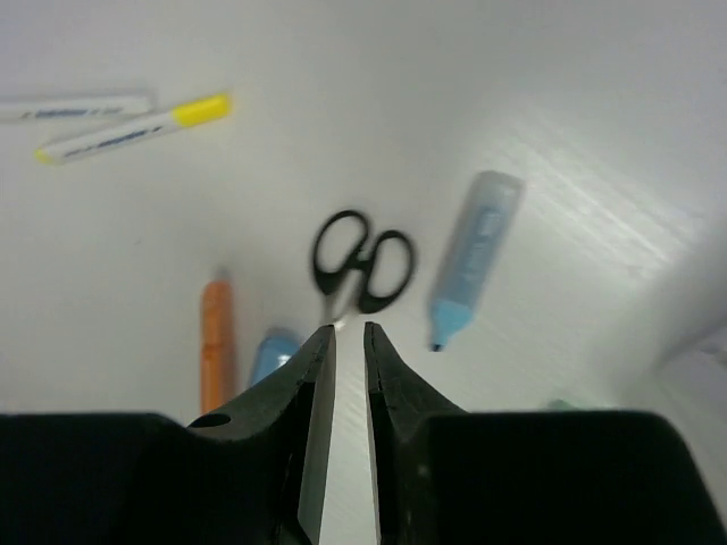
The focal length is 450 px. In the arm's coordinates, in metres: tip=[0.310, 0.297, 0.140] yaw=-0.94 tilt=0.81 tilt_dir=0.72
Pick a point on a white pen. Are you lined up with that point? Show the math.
White pen: pixel (210, 108)
Where the gripper would land if lowered straight down: (376, 296)
Error right in the picture ≈ -0.090 m
Error up in the picture ≈ 0.107 m
Picture right, in the arm's axes = (cos(yaw), sin(yaw)) = (cos(-0.94), sin(-0.94)) = (0.590, -0.808)
Picture up, in the arm's axes = (-sin(yaw), cos(yaw)) = (0.808, 0.590)
Move = error right * picture right + error up * picture up = -0.090 * (0.590, -0.808) + 0.107 * (0.808, 0.590) = (0.033, 0.136) m
New position = tip + move = (0.310, 0.297) + (0.033, 0.136) = (0.343, 0.433) m
Distance to move = sqrt(0.033^2 + 0.136^2) = 0.140 m
Lined up (within 0.02 m)? 0.140 >= 0.02, so no
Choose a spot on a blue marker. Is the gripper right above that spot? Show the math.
Blue marker: pixel (493, 198)
Where the gripper would land if lowered straight down: (376, 296)
Error right in the picture ≈ 0.063 m
Error up in the picture ≈ 0.053 m
Picture right, in the arm's axes = (cos(yaw), sin(yaw)) = (cos(-0.94), sin(-0.94)) = (0.590, -0.808)
Picture up, in the arm's axes = (-sin(yaw), cos(yaw)) = (0.808, 0.590)
Move = error right * picture right + error up * picture up = 0.063 * (0.590, -0.808) + 0.053 * (0.808, 0.590) = (0.080, -0.020) m
New position = tip + move = (0.310, 0.297) + (0.080, -0.020) = (0.390, 0.277) m
Distance to move = sqrt(0.080^2 + (-0.020)^2) = 0.082 m
Lined up (within 0.02 m)? 0.082 >= 0.02, so no
